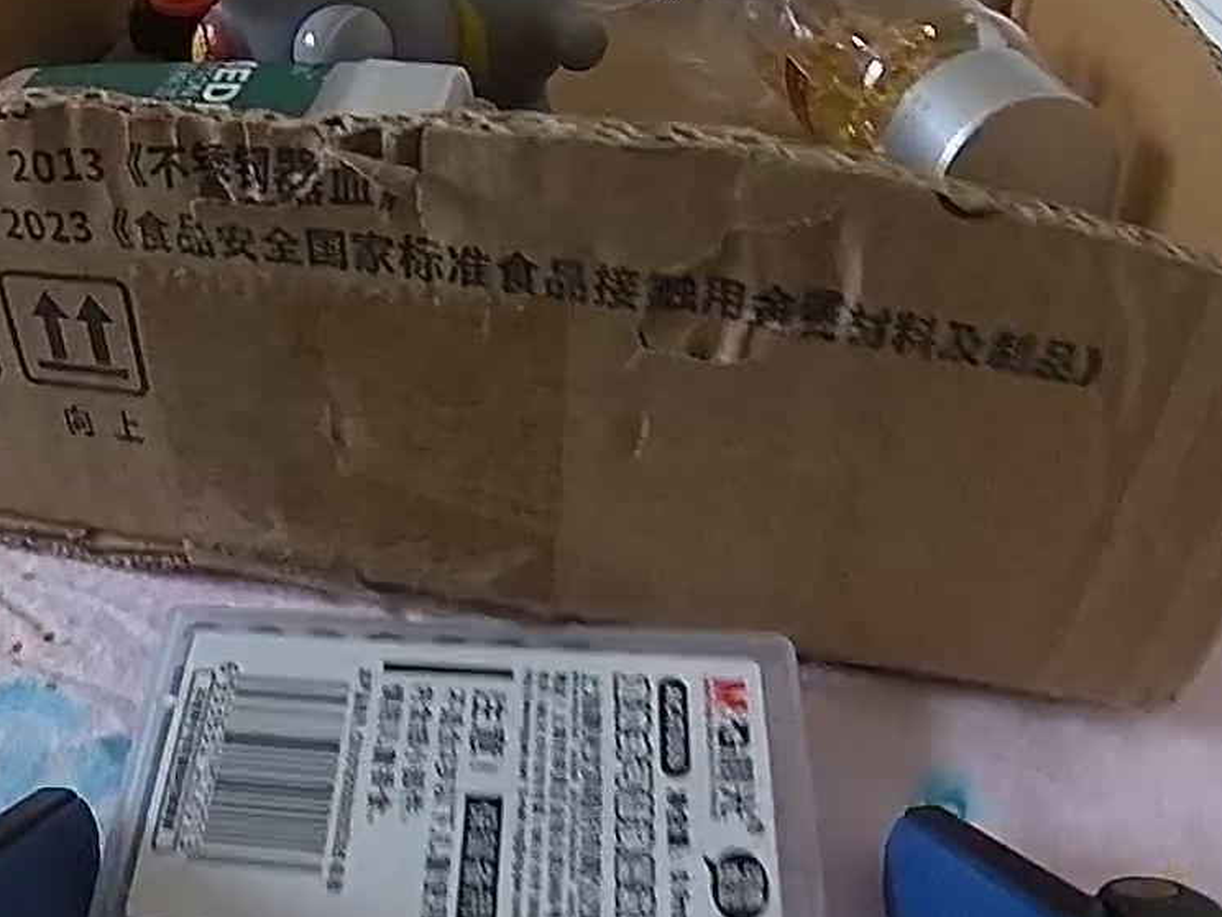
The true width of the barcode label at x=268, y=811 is 1.6 centimetres.
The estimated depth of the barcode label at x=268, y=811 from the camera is 14.6 centimetres.
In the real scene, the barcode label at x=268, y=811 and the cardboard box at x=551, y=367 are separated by 6.4 centimetres, point to point.
